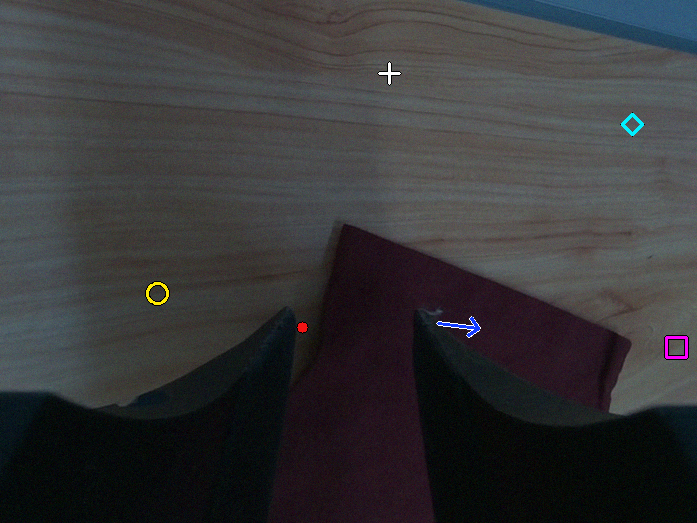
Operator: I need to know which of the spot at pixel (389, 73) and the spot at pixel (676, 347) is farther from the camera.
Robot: spot at pixel (676, 347)
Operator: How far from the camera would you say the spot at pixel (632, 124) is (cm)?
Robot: 21.5
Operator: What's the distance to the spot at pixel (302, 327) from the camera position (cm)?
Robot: 15.6
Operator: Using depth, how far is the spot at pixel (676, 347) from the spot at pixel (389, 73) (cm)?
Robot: 25.0
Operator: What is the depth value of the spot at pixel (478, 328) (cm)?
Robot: 19.0
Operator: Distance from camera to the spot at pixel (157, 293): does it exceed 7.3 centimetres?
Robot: Yes.
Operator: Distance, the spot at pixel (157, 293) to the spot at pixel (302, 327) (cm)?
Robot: 5.0
